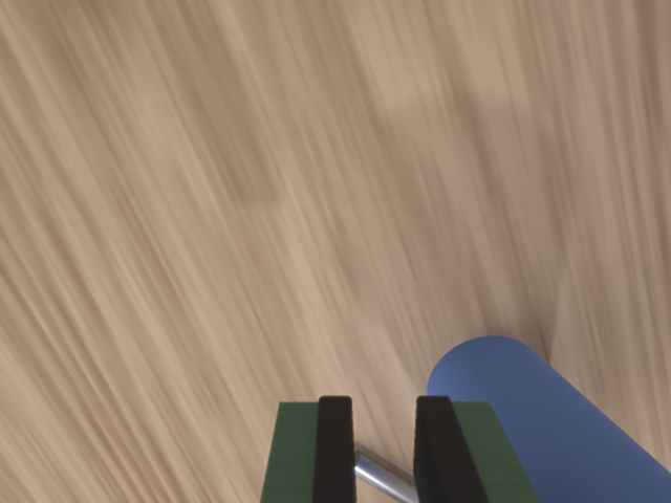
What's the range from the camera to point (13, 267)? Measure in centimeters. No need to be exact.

Approximately 17cm.

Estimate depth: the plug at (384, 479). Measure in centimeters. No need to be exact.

Approximately 19cm.

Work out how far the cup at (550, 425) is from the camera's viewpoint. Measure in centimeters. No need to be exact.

Approximately 12cm.

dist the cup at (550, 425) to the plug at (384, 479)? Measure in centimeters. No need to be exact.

Approximately 9cm.

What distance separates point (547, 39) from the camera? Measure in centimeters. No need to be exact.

Approximately 15cm.

